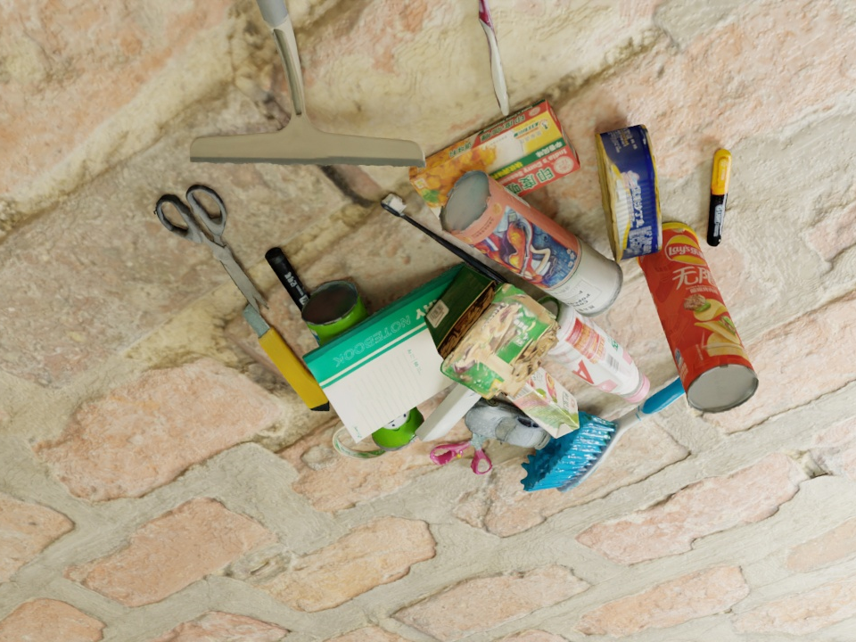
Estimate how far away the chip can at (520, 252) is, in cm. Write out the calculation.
Edges: (449, 191), (613, 303)
Real size across the view ≈ 20.5 cm
Apparent size = √((613 - 449)² + (303 - 191)²) = 199 px
Focal length ≈ 820 px
Distance from the camera = focal length × real size / apparent size = 820 × 20.5 / 199 = 84.5 cm
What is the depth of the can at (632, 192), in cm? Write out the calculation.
Edges: (621, 128), (639, 255)
Real size across the view ≈ 13.0 cm
Apparent size = √((639 - 621)² + (255 - 128)²) = 128 px
Distance from the camera = focal length × real size / apparent size = 820 × 13.0 / 128 = 83.3 cm
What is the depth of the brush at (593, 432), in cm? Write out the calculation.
Edges: (548, 489), (678, 378)
Real size across the view ≈ 22.9 cm
Apparent size = √((678 - 548)² + (489 - 378)²) = 171 px
Distance from the camera = focal length × real size / apparent size = 820 × 22.9 / 171 = 109.8 cm
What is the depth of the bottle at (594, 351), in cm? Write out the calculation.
Edges: (544, 307), (645, 376)
Real size across the view ≈ 14.8 cm
Apparent size = √((645 - 544)² + (376 - 307)²) = 122 px
Distance from the camera = focal length × real size / apparent size = 820 × 14.8 / 122 = 99.5 cm
